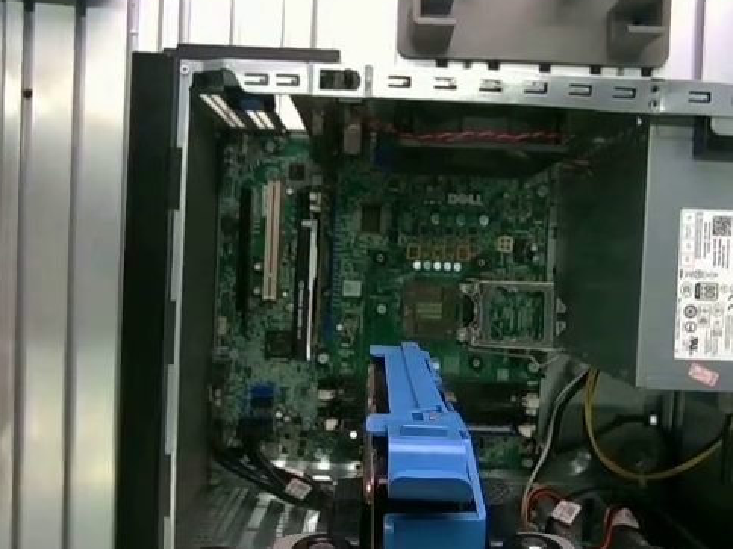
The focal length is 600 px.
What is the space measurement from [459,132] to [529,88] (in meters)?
0.039

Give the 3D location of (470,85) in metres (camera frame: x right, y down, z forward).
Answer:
(0.050, -0.091, 0.287)

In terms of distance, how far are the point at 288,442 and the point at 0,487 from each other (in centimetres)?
23.3

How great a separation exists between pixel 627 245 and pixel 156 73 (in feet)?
0.846

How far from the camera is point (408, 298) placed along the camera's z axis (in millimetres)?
445

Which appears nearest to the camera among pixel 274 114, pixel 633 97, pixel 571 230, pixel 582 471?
pixel 633 97

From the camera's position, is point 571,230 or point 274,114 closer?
point 274,114

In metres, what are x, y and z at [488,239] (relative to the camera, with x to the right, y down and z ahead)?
(0.090, -0.026, 0.444)

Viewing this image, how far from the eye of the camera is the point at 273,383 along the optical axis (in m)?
0.446

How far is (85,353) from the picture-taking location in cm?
46.9

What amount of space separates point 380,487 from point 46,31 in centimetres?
47.6

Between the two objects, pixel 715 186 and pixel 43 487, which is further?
pixel 43 487

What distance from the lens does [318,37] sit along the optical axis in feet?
1.517

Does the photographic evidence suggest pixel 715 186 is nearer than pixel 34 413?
Yes

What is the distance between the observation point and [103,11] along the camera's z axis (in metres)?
0.464

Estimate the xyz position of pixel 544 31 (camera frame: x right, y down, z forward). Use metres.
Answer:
(0.136, -0.186, 0.454)

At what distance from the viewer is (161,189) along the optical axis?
0.950 ft

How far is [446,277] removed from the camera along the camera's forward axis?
44.5cm

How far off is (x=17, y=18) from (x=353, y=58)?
261mm

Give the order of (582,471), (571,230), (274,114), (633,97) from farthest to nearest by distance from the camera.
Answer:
(582,471) > (571,230) > (274,114) > (633,97)

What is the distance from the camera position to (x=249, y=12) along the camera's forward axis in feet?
1.519

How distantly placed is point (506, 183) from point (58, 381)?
37.7 cm

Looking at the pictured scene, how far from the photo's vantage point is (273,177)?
17.47 inches
